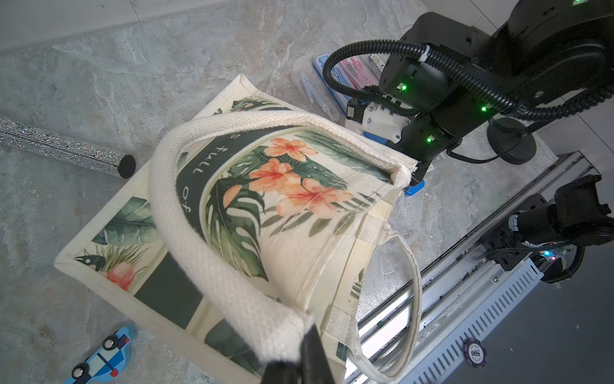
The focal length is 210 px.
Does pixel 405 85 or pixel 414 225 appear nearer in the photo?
pixel 405 85

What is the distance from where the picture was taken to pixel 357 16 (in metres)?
0.56

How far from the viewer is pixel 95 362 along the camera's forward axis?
0.856 ft

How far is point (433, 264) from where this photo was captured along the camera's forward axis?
410 mm

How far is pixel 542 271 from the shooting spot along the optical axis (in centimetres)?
42.9

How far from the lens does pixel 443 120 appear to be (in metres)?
0.25

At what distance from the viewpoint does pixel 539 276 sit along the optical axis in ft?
1.39

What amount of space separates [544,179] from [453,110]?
1.611ft

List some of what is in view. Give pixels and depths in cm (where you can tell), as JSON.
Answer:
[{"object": "toy car", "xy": [100, 360], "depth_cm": 26.3}, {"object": "glitter tube", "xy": [63, 150], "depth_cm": 31.9}, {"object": "handle", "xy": [199, 265]}]

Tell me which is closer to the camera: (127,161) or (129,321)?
(129,321)

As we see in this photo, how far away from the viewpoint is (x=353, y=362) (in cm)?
30.7

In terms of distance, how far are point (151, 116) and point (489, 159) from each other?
0.71m

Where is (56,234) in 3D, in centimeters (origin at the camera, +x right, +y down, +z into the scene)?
(-35.5, 4.5, 31.2)

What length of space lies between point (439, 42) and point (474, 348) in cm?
43.5

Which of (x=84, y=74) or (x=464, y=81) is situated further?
(x=84, y=74)

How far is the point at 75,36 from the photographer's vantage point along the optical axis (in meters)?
0.41

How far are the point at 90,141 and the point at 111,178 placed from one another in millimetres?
75

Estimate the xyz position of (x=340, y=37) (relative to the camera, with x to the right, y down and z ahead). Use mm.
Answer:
(103, -379, 531)
